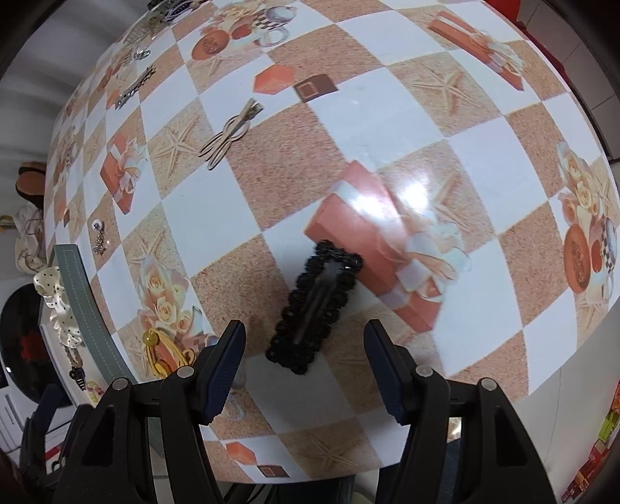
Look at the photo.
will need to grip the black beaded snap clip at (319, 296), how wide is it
roughly 3.0cm

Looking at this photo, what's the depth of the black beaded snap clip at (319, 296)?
roughly 12.6cm

